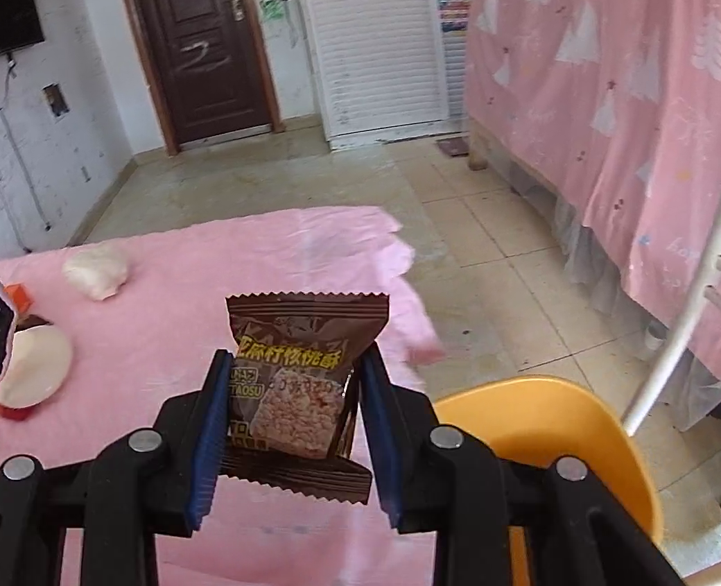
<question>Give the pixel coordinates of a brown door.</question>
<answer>(198,18)</answer>
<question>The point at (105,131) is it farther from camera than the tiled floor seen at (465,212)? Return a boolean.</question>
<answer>true</answer>
